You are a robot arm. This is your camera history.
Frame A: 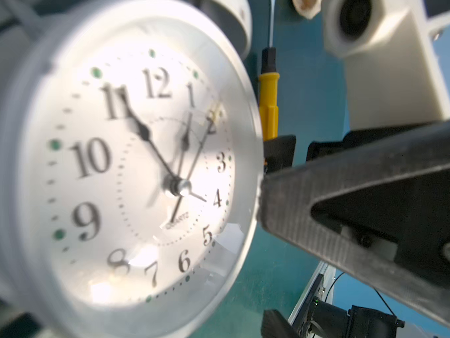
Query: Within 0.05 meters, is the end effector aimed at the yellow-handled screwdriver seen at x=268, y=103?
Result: no
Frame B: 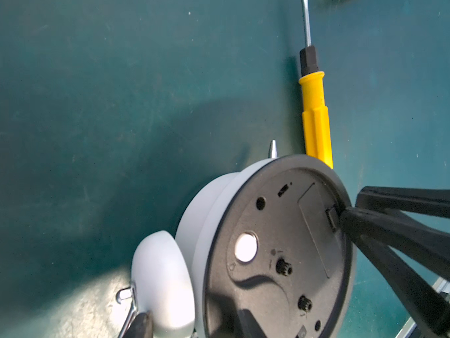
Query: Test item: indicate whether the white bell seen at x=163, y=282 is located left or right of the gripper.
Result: left
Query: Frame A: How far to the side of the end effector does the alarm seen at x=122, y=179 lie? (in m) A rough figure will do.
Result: left: 0.02 meters
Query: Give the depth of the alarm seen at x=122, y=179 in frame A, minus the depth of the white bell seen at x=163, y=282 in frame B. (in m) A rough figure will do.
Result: -0.02 meters
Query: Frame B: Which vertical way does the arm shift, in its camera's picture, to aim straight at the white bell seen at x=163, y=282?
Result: up
